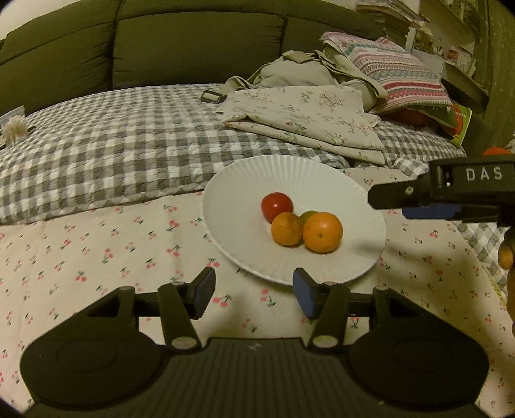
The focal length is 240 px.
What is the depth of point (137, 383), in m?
0.040
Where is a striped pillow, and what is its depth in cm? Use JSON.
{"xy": [399, 77], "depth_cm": 45.3}
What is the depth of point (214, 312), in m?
0.201
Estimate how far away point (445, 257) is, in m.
0.251
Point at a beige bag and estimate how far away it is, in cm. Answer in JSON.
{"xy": [306, 71], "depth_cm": 53.6}
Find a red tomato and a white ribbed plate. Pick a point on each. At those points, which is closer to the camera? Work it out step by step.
Red tomato: at (277, 206), depth ≈ 27.0 cm
White ribbed plate: at (245, 180), depth ≈ 30.4 cm
Compare the depths: 27.0 < 30.4
Answer: red tomato
